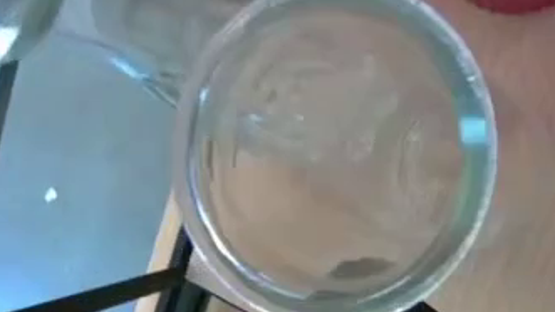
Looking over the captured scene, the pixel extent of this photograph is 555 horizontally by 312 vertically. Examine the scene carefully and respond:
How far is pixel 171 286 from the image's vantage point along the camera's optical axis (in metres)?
0.24

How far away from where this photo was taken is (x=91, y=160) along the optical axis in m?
1.53

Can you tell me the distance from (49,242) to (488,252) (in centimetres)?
160.1

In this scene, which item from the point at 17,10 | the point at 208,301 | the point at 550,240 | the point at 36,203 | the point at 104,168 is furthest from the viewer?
the point at 36,203

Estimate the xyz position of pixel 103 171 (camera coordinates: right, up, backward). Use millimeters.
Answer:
(-467, -46, -1509)

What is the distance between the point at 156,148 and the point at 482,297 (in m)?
1.30

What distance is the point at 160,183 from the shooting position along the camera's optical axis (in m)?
1.42

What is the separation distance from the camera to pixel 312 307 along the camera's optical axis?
0.08 m

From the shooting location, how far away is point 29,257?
163.9cm

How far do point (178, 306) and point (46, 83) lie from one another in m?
1.48

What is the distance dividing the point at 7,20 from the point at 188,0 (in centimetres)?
4.7

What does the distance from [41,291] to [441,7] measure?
1664 mm

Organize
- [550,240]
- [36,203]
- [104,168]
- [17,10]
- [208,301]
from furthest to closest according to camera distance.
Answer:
[36,203] > [104,168] > [208,301] > [550,240] > [17,10]

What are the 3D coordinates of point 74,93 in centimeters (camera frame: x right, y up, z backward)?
(-55.3, 16.8, -156.0)

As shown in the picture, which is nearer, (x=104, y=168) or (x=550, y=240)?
(x=550, y=240)

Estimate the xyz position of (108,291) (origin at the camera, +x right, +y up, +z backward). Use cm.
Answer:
(-6.5, -5.2, -21.1)

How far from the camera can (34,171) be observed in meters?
1.63

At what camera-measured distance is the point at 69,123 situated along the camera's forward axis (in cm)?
156.9

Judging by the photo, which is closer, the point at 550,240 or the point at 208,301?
the point at 550,240

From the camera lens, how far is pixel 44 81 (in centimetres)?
161.4

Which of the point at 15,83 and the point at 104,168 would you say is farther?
the point at 15,83

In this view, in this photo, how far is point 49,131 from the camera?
1.60 m

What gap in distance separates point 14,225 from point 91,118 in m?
0.44
